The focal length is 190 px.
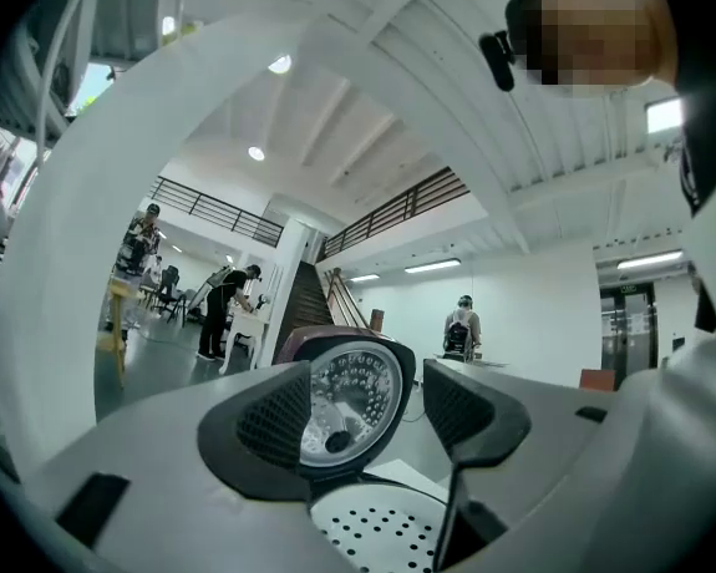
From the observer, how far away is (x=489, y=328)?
2541mm

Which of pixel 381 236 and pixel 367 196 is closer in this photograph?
pixel 381 236

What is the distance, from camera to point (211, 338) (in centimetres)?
243.9

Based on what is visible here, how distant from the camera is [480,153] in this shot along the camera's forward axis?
4.109 feet

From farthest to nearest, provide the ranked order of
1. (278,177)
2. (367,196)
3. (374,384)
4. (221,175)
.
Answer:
1. (367,196)
2. (278,177)
3. (221,175)
4. (374,384)

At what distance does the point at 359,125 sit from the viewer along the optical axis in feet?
14.49

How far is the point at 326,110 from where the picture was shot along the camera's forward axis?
4043 millimetres

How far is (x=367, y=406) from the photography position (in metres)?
0.30

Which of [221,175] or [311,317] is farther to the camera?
[221,175]

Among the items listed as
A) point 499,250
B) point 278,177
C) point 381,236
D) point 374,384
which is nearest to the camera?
point 374,384

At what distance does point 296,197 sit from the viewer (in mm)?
6482

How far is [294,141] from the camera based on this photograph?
5.26 meters

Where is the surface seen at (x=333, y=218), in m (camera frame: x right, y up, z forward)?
(-1.030, 2.750, 7.284)

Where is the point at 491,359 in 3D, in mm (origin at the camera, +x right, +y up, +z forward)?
(1989, -1139, 2378)

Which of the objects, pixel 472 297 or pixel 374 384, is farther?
pixel 472 297

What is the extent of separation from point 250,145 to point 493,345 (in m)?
9.16

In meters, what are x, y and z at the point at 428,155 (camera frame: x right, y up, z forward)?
(2.103, 3.930, 4.618)

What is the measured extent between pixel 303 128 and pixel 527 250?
677.9 cm

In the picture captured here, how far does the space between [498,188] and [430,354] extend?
293.5 centimetres

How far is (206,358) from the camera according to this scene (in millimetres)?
2241

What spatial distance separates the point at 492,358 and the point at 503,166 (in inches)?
101.43

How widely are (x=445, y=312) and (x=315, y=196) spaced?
6.29 metres

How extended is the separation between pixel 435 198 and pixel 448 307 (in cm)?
196.6
